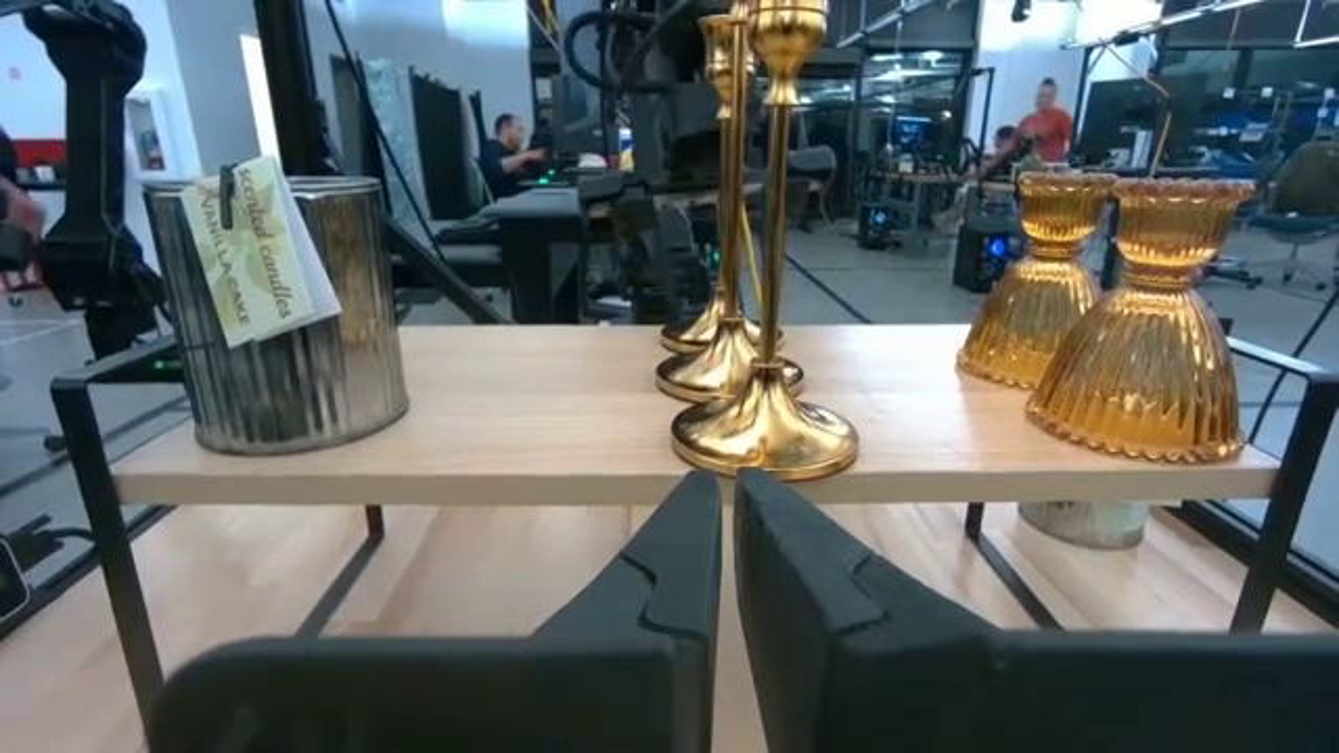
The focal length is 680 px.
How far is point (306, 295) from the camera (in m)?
0.220
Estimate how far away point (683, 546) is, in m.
0.076
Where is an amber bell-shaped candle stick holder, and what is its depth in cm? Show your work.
Position in the image: (1137, 390)
Opposite edges: (1134, 457), (1146, 181)
Size in pixels = √((1146 − 1134)² + (457 − 181)²) = 276 px
Actual size ≈ 9.4 cm
Depth = focal length × actual size / size in pixels = 680 × 9.4 / 276 = 23.2 cm
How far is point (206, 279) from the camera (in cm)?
22.4
